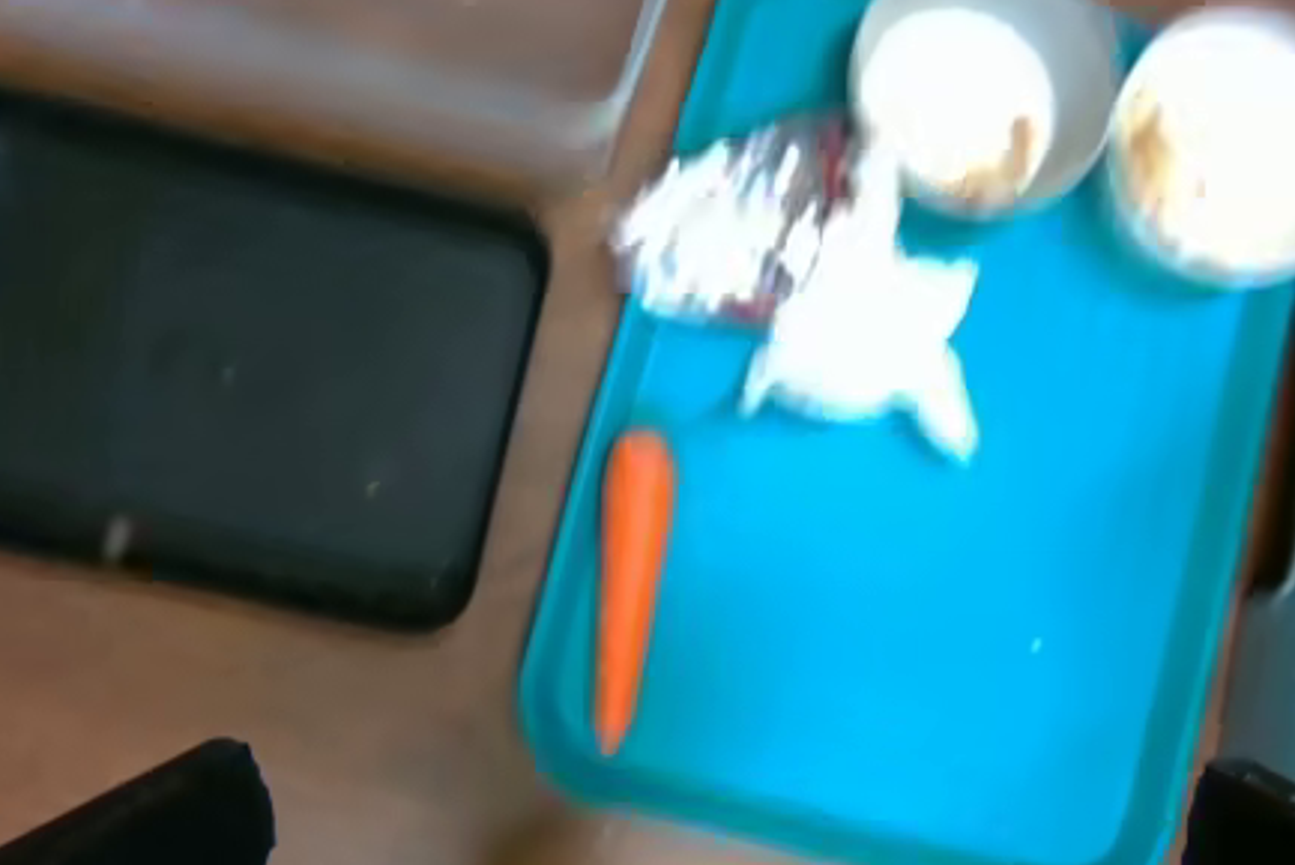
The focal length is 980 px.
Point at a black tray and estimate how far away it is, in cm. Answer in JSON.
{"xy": [189, 345], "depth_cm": 42.2}
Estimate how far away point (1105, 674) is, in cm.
45.2
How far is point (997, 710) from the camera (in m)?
0.45
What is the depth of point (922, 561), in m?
0.45
